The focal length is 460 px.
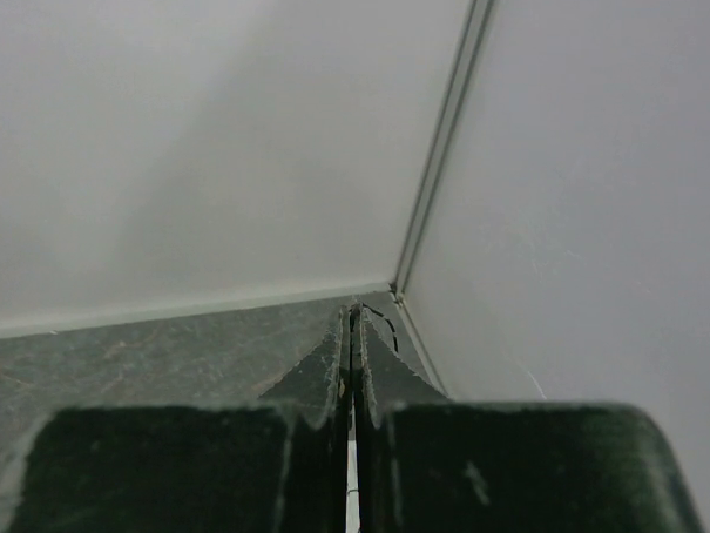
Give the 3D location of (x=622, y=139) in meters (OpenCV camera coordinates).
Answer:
(0.258, -0.123, 0.436)

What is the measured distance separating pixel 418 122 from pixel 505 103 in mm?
156

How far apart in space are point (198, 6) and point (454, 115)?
38.0cm

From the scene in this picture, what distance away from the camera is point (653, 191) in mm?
412

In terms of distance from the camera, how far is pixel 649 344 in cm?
43.2

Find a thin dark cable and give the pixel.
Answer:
[393, 330]

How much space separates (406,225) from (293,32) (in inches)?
15.80

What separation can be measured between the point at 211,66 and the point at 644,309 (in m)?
0.559

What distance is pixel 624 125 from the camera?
432mm

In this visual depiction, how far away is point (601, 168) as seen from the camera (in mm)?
463

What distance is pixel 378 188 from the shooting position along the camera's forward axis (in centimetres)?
77.9

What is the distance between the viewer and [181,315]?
803 millimetres

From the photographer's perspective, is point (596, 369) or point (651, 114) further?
point (596, 369)

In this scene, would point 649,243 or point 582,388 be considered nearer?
point 649,243

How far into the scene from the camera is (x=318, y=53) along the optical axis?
597mm

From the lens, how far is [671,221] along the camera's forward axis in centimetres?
39.9

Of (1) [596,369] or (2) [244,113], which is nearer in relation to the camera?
(1) [596,369]

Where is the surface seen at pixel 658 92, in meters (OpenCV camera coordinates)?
(0.267, -0.153, 0.396)
